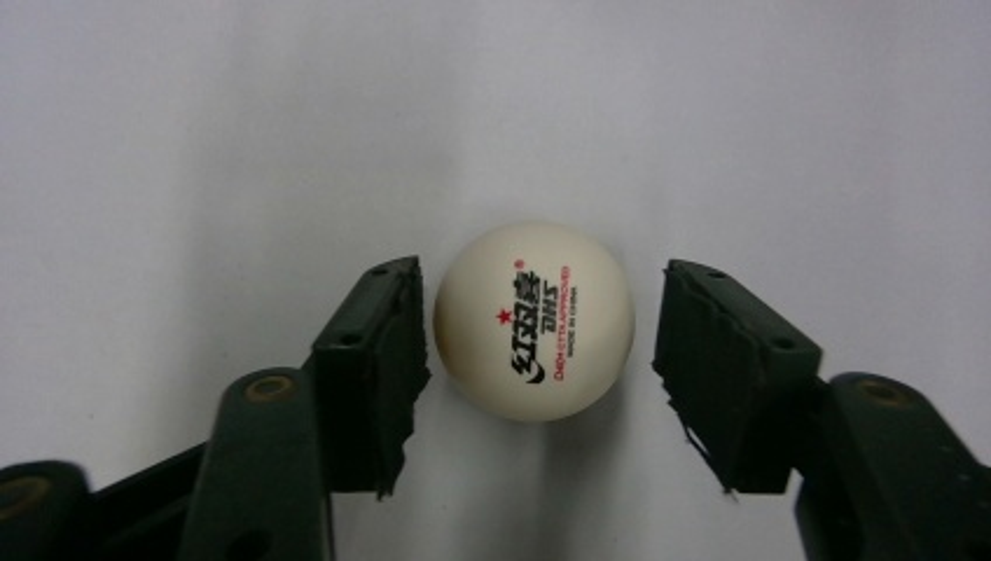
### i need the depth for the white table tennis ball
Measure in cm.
Around 7.7 centimeters.

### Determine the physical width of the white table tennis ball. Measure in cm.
I'd estimate 3.2 centimeters.

